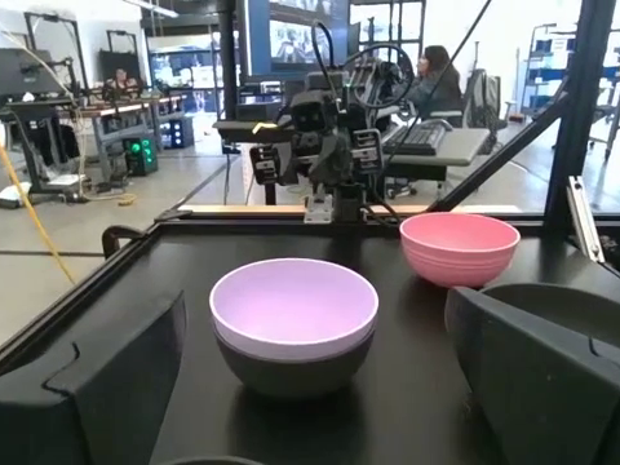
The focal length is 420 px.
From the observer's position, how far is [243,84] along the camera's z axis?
122.4cm

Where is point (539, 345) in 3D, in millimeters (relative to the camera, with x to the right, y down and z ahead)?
(41, 20, 77)

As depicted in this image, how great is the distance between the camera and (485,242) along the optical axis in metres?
0.61

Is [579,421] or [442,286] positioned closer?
[579,421]

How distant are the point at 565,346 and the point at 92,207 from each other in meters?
4.21

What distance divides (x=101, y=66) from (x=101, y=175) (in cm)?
122.6

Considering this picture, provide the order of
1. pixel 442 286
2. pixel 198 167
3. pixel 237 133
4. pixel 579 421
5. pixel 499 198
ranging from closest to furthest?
pixel 579 421 < pixel 442 286 < pixel 237 133 < pixel 499 198 < pixel 198 167

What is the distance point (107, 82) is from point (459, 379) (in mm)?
4732

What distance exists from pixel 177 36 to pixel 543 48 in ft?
13.20

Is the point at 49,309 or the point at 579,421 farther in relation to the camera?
the point at 49,309

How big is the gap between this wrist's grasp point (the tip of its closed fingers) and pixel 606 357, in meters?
0.06

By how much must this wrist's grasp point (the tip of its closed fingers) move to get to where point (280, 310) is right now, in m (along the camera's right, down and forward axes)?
(-0.033, 0.062, 0.326)

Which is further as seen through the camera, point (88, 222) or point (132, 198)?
point (132, 198)

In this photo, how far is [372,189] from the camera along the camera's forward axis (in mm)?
762

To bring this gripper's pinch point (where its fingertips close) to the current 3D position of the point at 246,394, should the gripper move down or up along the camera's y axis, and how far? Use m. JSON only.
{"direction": "down", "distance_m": 0.133}

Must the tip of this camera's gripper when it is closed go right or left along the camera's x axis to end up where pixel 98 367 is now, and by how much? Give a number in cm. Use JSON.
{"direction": "left", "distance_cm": 3.6}

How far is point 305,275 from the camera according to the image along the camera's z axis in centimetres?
44.1

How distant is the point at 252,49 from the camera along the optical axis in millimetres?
1179

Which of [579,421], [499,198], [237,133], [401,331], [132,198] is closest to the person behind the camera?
[579,421]

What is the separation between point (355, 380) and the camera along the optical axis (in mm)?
407

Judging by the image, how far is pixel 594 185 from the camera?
3.26 metres

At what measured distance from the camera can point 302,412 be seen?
36.9 centimetres

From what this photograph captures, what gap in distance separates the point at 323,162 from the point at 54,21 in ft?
16.16

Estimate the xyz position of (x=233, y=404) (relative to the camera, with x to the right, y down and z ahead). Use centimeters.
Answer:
(-7.1, 15.8, 37.7)

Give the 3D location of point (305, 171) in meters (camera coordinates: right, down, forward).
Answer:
(-0.008, -0.087, 0.600)

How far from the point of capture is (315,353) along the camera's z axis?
0.32 metres

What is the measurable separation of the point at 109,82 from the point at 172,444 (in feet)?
15.38
